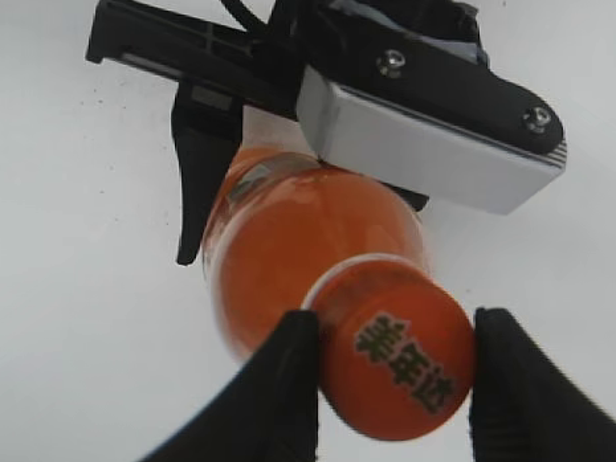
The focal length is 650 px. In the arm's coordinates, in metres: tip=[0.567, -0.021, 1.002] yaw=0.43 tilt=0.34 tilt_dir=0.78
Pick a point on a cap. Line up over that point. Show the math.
Cap: pixel (398, 366)
Going straight down, the gripper lands at: (398, 359)
Error right in the image ≈ -0.004 m
Error up in the image ≈ 0.005 m
Image right, in the arm's axes = (cos(yaw), sin(yaw)) = (cos(0.43), sin(0.43)) = (0.909, 0.417)
Image up, in the arm's axes = (-sin(yaw), cos(yaw)) = (-0.417, 0.909)
Move = error right × image right + error up × image up = -0.004 × (0.909, 0.417) + 0.005 × (-0.417, 0.909) = (-0.006, 0.003) m
Target = tip + move = (0.567, -0.021) + (-0.006, 0.003) = (0.561, -0.018) m
Length of the move = √((-0.006)² + 0.003²) = 0.007 m
Lined up already (within 0.02 m)? 0.007 < 0.02, so yes
